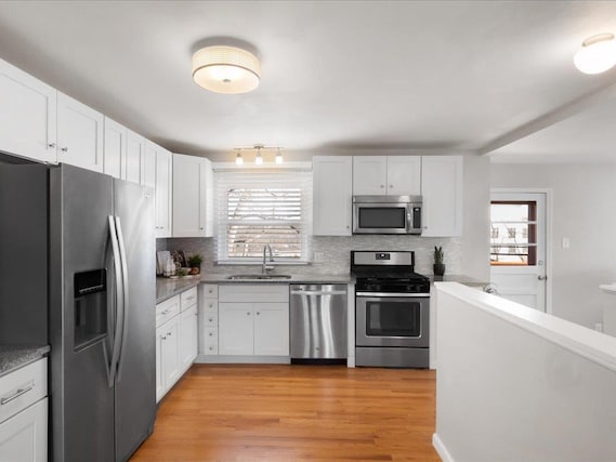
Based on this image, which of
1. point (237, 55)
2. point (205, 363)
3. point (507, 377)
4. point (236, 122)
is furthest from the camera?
point (205, 363)

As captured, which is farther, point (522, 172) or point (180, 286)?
point (522, 172)

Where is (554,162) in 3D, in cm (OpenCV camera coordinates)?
(324, -90, 462)

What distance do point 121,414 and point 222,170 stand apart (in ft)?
9.81

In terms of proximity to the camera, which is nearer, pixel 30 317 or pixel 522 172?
pixel 30 317

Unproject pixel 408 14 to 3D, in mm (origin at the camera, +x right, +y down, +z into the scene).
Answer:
(460, -990, 1600)

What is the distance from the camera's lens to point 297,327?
3.76 m

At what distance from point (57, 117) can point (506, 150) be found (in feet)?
13.5

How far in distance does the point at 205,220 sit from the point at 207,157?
946mm

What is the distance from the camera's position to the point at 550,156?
13.8 ft

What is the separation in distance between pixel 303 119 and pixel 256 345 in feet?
7.87

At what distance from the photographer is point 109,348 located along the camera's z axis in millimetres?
1908

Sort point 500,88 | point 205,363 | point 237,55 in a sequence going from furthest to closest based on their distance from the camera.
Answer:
point 205,363 → point 500,88 → point 237,55

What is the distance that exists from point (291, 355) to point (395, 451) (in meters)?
1.67

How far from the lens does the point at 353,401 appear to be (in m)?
2.94

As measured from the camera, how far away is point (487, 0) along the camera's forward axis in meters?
1.51

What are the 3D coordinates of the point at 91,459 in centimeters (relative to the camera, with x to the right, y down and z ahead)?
(-109, 115, 174)

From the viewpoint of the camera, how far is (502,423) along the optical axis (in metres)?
1.51

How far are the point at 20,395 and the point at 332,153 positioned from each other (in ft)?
12.0

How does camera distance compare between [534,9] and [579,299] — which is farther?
[579,299]

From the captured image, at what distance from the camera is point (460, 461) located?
1.97m

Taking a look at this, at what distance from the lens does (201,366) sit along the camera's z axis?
376cm

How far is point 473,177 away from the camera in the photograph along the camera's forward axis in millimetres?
4320
